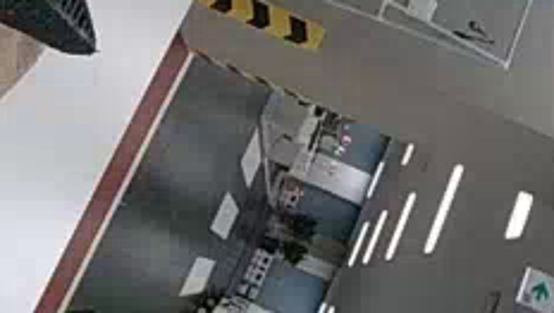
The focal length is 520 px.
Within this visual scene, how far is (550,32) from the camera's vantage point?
235.7 cm

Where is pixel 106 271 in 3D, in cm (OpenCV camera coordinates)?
(-114.0, 77.2, 349.7)

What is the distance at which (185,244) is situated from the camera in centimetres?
559.6

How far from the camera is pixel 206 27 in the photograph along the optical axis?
2.754m

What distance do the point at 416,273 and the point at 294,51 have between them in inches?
191.00

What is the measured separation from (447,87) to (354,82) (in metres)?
0.477

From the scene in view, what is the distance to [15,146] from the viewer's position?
0.461m

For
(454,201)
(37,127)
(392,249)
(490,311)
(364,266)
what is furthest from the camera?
(364,266)

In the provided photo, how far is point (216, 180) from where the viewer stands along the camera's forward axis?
5809mm

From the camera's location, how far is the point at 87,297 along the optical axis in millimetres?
3370

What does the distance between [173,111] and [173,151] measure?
456mm

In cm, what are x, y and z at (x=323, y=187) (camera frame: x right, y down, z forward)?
(136.7, 91.0, 1498.6)

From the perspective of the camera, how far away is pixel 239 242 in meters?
10.539

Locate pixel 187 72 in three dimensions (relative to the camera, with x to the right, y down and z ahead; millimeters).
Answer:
(-588, -551, 3501)

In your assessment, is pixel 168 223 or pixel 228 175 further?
pixel 228 175

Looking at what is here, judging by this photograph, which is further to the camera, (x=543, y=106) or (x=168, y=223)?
(x=168, y=223)

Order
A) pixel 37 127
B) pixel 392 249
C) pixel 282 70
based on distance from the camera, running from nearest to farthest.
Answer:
pixel 37 127
pixel 282 70
pixel 392 249

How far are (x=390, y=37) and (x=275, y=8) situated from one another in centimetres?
53.5

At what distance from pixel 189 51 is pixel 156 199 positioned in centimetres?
124.7

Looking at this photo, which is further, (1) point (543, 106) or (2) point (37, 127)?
(1) point (543, 106)

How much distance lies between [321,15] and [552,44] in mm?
1075

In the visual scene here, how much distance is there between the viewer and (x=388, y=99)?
8.527 ft

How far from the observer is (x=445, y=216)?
21.122 ft
